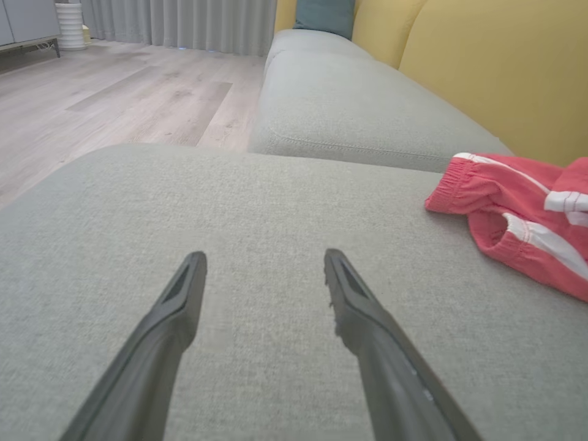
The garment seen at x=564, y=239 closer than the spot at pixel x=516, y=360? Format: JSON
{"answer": false}

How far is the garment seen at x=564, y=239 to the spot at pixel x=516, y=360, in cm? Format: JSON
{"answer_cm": 11}

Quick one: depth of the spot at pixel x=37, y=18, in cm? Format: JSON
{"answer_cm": 200}

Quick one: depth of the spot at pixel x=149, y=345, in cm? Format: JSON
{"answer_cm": 7}

